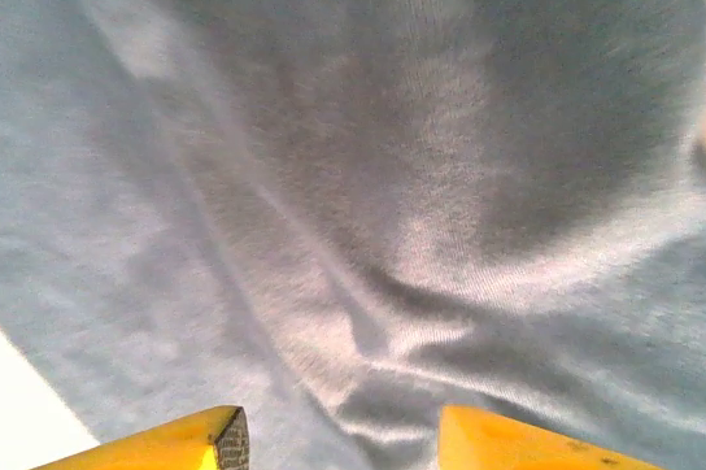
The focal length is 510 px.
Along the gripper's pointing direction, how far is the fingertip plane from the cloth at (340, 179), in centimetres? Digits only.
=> 5.7
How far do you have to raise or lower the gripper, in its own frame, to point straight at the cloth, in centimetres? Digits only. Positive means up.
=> +2.8
